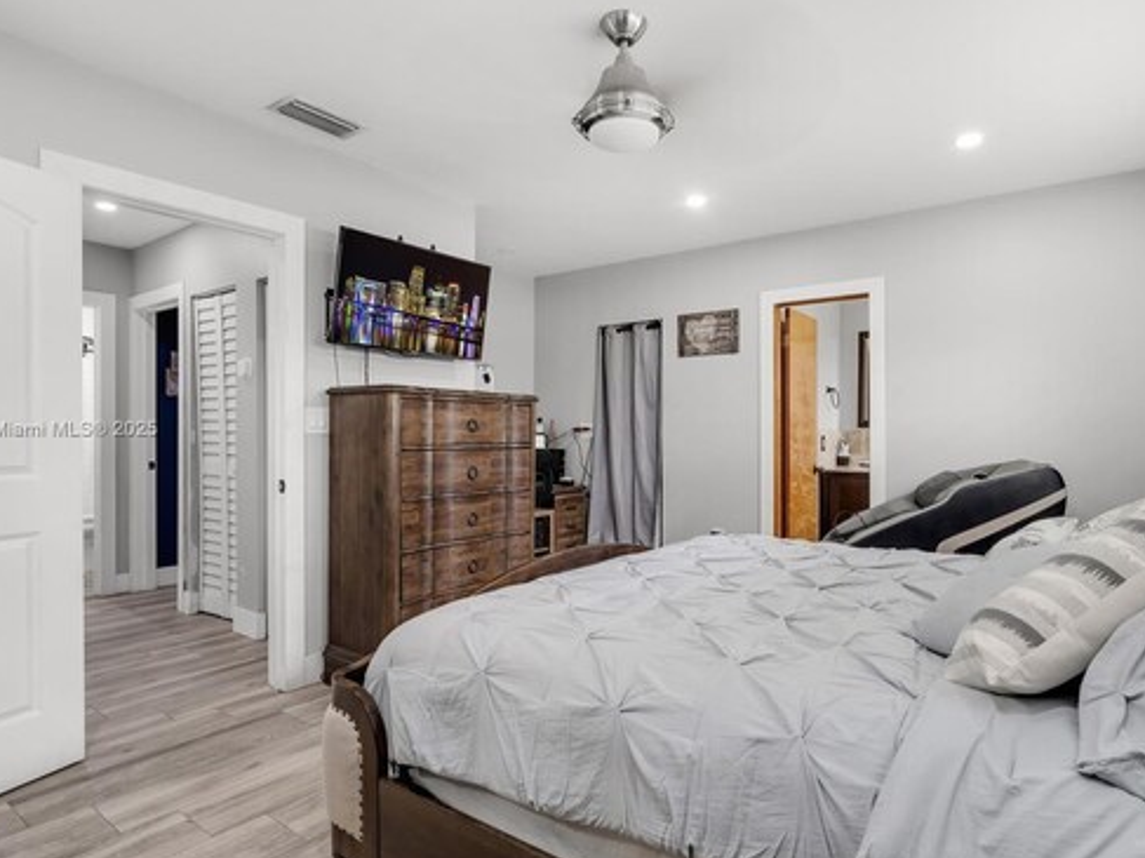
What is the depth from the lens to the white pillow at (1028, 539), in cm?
222.2
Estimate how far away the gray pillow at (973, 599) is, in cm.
144.0
